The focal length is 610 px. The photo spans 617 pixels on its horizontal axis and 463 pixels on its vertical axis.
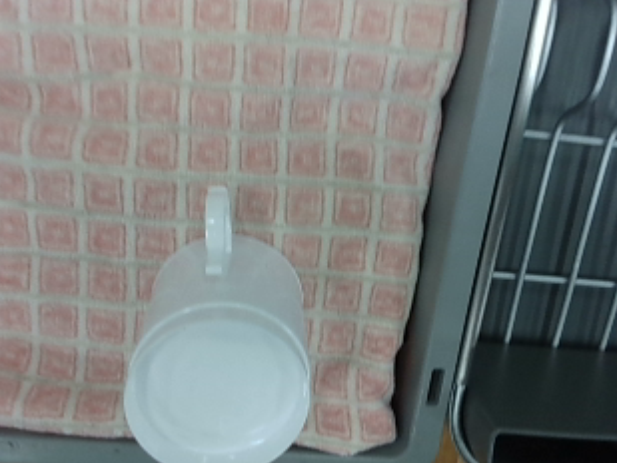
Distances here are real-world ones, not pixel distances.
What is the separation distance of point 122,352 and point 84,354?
18mm

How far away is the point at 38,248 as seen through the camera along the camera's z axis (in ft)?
0.930

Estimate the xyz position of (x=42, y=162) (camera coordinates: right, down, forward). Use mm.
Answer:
(-115, -30, 269)

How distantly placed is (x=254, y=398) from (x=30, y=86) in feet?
0.538

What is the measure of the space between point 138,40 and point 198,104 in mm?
35

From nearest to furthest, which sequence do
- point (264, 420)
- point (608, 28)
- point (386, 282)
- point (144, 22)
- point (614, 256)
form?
point (264, 420)
point (144, 22)
point (386, 282)
point (608, 28)
point (614, 256)

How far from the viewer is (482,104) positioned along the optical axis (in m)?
0.248

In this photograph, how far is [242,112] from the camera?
0.270 m

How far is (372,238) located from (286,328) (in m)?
0.079

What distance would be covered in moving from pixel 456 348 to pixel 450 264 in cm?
4.2

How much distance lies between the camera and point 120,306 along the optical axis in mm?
289

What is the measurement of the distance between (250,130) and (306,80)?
33 millimetres

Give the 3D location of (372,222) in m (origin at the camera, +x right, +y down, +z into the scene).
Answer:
(0.030, -0.004, 0.282)

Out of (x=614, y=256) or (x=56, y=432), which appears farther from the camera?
(x=614, y=256)

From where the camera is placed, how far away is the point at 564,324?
37.3 cm

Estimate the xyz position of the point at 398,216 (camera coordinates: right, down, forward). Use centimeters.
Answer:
(4.1, -0.7, 28.0)

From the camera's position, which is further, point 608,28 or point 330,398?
point 608,28

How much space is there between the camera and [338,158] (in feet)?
0.913

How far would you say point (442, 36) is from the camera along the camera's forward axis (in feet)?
0.850

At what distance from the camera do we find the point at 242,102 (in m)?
0.269

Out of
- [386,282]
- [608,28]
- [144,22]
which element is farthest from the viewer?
[608,28]

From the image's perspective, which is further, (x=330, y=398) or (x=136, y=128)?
(x=330, y=398)

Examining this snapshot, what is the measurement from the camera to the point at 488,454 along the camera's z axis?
10.24 inches
